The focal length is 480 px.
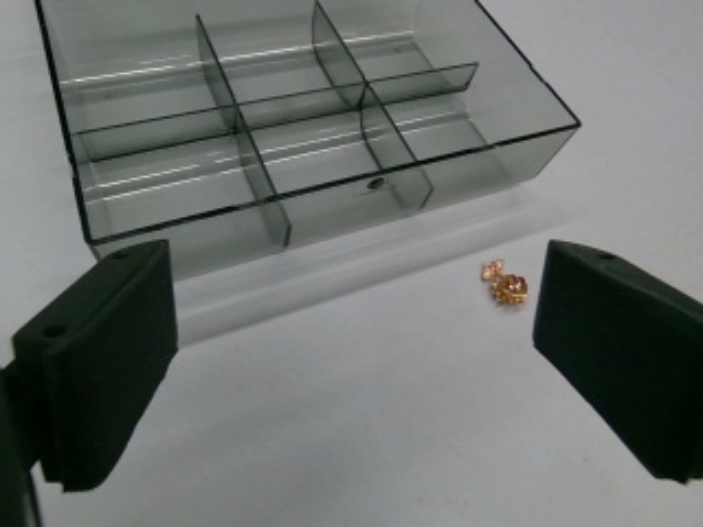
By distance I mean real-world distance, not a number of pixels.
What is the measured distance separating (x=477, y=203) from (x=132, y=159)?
15.3 cm

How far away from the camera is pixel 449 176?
184mm

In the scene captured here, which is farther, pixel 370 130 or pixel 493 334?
pixel 370 130

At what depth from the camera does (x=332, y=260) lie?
19.3 centimetres

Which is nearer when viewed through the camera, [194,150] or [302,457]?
[302,457]

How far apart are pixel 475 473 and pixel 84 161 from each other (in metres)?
0.183

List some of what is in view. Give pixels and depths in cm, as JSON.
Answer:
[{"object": "small coppery trinket", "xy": [504, 284], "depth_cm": 20.1}, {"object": "compartment box", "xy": [299, 121], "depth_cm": 22.0}]

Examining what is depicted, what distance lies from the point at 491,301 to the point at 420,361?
1.65 inches

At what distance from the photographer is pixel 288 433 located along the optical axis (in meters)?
0.158

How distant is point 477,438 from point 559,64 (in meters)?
0.228

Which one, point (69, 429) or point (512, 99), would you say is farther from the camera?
point (512, 99)

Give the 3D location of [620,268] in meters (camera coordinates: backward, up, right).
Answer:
(-0.087, -0.001, 0.048)

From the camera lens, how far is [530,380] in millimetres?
184

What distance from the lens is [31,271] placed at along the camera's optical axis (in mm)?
165

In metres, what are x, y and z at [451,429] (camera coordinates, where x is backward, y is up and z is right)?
(-0.169, -0.058, 0.035)

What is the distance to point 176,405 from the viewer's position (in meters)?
0.155

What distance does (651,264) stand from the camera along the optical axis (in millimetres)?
225

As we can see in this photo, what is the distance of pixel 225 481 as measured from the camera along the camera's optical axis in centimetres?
14.7
